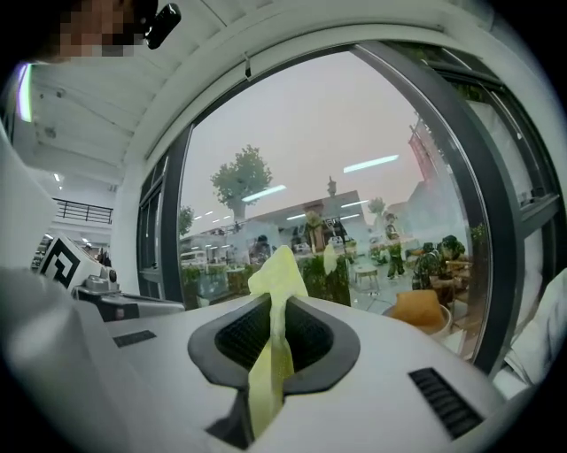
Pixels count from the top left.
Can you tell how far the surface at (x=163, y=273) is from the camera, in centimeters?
Roughly 66.7 centimeters
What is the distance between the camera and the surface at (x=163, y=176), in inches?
Roughly 31.9 inches
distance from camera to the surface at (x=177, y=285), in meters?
Roughly 0.732 meters
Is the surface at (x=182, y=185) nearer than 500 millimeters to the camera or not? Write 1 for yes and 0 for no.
0
